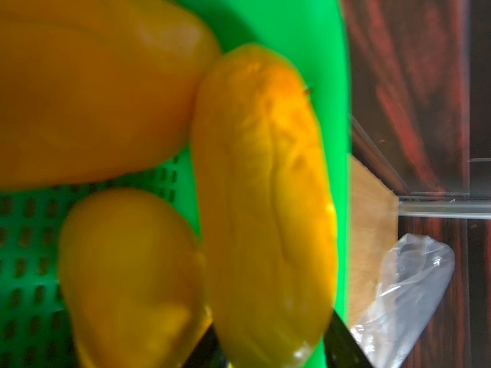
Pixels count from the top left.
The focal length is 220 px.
Q1. How far vertically does the green basket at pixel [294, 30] sit from the gripper's forward line, in the gripper's own frame in millimeters?
A1. Up by 106 mm

Q2. Compute the distance along the gripper's forward axis from the finger tips to the green basket. [millimeters]
A2. ~53 mm

Q3. How far left/right must the TCP travel to sit in line with the green basket in millimeters?
A3. Right by 9 mm

